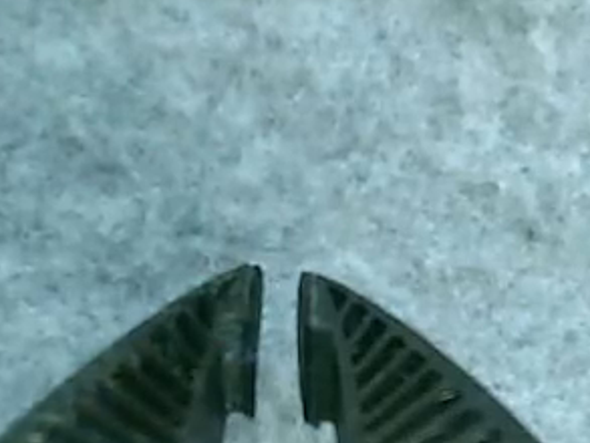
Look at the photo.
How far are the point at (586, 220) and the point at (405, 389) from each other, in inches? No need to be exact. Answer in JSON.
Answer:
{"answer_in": 2}
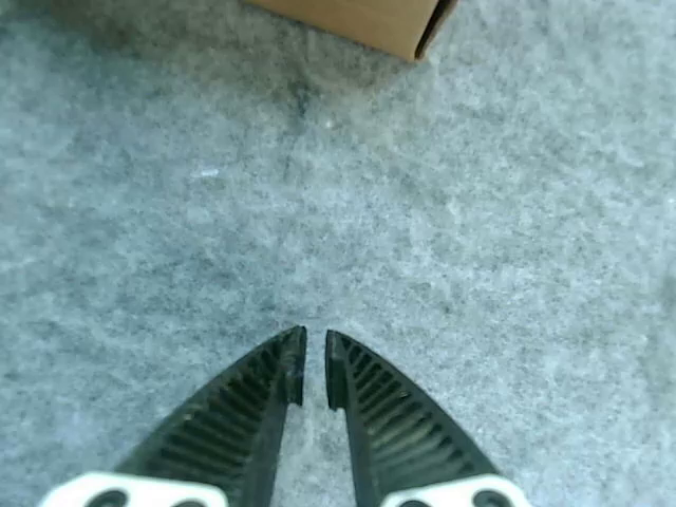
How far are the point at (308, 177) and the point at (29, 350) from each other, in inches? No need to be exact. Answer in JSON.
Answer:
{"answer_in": 3}
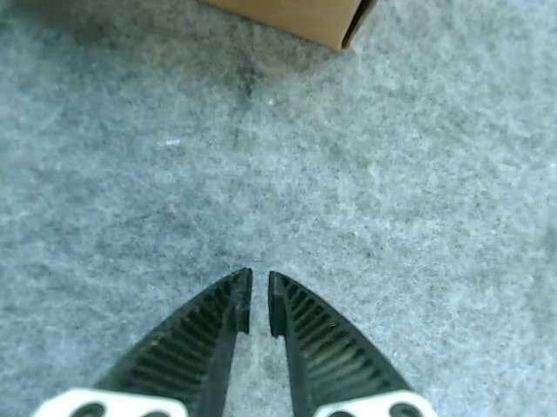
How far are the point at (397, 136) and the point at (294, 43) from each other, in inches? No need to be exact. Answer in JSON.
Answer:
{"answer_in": 2}
